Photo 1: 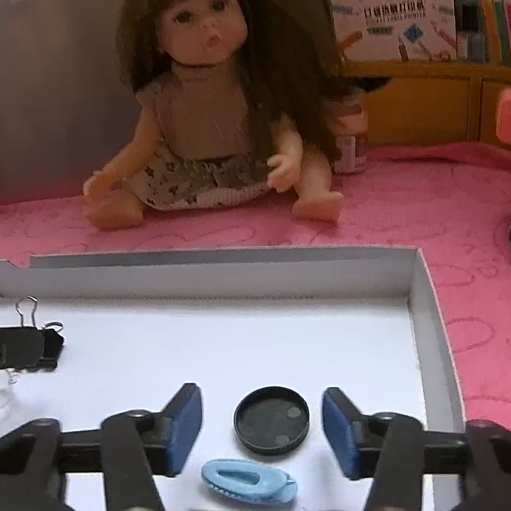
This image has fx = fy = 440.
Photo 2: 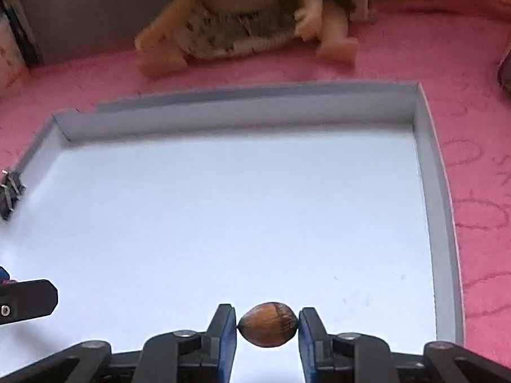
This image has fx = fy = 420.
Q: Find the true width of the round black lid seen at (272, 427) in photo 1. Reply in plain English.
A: About 1.3 inches, judging by the image.
